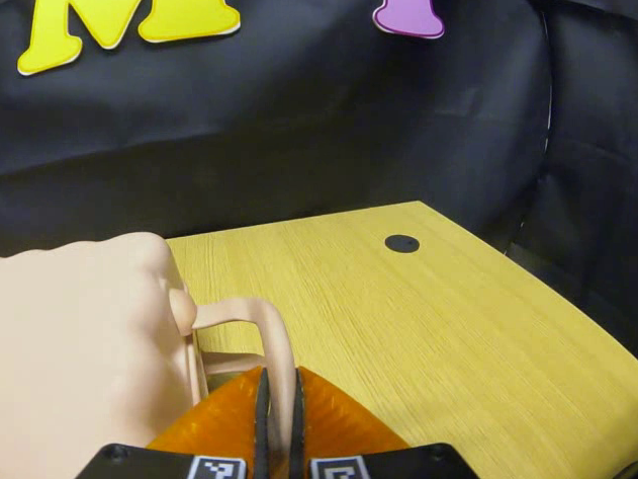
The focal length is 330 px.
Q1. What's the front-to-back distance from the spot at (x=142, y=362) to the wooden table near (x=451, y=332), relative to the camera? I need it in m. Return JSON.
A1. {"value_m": 0.214}

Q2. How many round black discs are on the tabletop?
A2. Just one

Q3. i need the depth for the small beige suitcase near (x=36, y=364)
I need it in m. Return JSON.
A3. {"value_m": 0.089}

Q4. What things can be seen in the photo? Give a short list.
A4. Wooden table, beige case with a handle, black backdrop, colourful letters, gripper

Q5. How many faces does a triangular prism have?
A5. Five faces

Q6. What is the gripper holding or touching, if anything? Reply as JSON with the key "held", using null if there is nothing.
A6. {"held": "handle of the beige case"}

